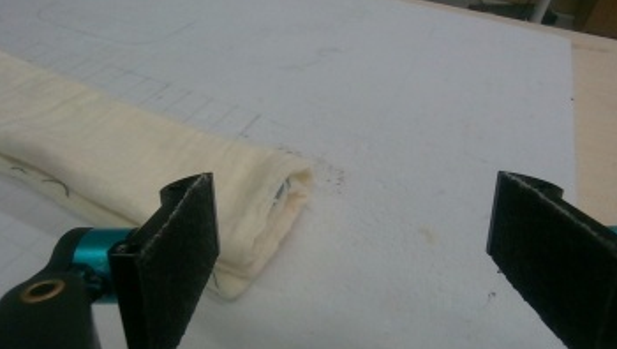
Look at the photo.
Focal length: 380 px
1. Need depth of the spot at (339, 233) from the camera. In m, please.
approx. 0.190 m
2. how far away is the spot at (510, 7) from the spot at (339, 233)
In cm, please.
approx. 237.3 cm
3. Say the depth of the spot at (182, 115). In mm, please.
approx. 256 mm
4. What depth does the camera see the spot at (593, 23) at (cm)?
approx. 186.8 cm
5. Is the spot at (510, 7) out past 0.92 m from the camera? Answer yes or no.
yes
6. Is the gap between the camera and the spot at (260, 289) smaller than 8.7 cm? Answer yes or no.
no
